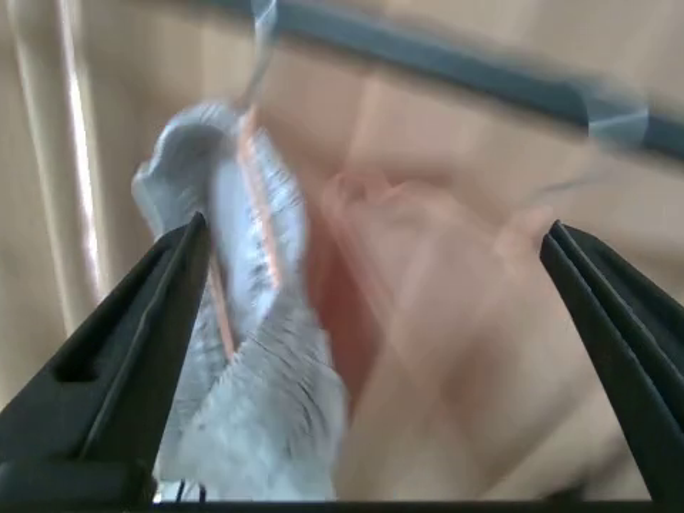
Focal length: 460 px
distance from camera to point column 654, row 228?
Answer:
39.2 cm, roughly.
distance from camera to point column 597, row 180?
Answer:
38.1 cm, roughly.
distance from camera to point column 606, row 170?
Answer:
37.4 cm, roughly.
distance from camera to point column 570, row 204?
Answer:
40.1 cm, roughly.
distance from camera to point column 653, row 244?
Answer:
40.2 cm, roughly.
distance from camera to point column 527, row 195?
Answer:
40.6 cm, roughly.
